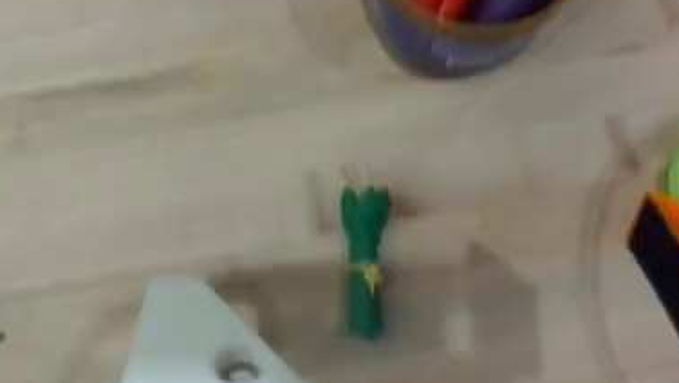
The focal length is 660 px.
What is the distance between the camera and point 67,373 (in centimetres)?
43.9

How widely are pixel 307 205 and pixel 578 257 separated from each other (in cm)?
19.8

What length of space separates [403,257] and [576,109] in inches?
6.89

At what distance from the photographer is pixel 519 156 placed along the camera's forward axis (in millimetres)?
492

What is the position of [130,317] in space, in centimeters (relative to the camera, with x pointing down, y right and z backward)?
(8.7, -14.5, -45.0)

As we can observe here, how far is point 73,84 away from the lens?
0.492m

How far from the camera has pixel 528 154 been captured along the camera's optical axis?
1.616ft

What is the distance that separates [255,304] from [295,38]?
204 mm

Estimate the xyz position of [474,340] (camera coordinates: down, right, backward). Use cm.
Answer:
(10.4, 9.4, -45.7)

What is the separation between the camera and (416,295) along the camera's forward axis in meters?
0.463

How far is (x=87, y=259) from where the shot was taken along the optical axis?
459 mm

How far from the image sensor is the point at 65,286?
0.454 meters

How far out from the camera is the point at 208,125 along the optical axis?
0.489 m

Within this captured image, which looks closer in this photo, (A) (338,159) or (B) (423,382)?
(B) (423,382)

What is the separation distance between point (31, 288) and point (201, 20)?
23.3 cm

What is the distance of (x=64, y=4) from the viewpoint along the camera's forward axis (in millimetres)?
508

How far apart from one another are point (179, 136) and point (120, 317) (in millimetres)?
137

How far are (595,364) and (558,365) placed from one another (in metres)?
0.025

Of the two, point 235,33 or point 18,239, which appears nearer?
point 18,239

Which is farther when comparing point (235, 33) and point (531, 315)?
point (235, 33)

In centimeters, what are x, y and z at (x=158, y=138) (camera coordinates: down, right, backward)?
(-3.9, -13.4, -48.4)
